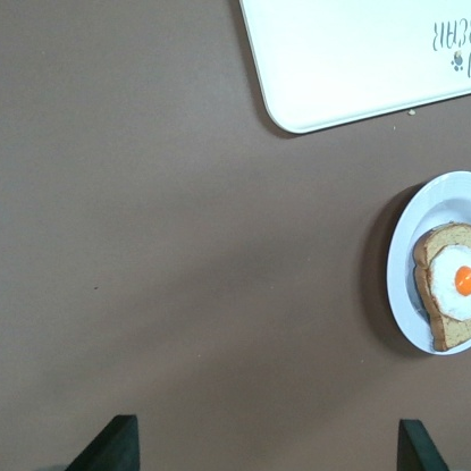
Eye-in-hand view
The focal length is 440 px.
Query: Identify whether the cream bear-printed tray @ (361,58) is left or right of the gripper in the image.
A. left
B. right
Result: B
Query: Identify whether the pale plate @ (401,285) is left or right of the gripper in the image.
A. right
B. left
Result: A
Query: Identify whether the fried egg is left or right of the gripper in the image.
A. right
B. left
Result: A
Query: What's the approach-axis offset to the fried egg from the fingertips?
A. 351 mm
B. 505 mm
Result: A
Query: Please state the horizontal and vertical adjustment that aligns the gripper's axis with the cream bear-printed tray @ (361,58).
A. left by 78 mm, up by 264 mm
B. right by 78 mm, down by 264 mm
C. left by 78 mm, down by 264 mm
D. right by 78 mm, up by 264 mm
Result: D
